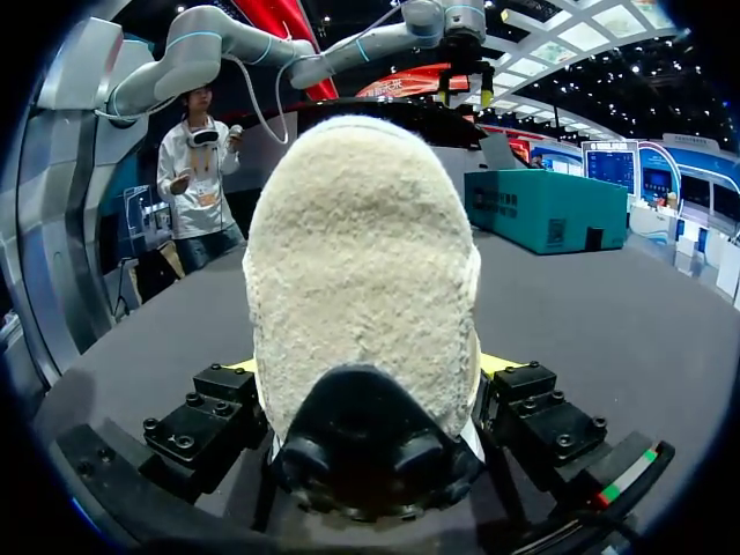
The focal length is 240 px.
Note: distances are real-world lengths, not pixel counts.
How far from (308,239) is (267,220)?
0.047 ft

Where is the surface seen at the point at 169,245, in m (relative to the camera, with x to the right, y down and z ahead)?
(-1.611, -0.162, 1.409)

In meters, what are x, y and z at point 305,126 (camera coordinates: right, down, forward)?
(-0.776, -1.553, 2.330)

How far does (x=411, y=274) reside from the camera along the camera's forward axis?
0.209ft

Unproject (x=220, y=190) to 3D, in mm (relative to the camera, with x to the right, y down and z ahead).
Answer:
(-834, -409, 1080)

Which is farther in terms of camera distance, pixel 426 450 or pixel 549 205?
pixel 549 205

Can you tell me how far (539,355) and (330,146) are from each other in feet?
0.584

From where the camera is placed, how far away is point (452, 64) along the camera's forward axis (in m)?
0.389

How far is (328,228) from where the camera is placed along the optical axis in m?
0.064

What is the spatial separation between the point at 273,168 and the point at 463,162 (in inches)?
80.44

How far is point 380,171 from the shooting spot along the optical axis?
0.063 metres

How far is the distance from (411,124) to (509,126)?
142.71 inches

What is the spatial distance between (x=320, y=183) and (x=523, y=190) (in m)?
0.422

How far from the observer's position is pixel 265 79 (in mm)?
2401

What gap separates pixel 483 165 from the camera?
239.7 centimetres

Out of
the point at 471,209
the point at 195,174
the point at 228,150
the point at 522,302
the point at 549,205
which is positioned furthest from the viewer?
the point at 228,150

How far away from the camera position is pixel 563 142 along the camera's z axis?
13.418ft

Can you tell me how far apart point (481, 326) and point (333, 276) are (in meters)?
0.161

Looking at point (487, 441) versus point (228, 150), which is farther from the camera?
point (228, 150)

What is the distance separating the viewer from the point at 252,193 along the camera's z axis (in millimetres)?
2353

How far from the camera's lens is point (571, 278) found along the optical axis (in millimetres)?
246

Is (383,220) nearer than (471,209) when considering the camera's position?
Yes

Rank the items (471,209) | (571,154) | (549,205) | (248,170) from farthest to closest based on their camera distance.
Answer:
(571,154) → (248,170) → (471,209) → (549,205)
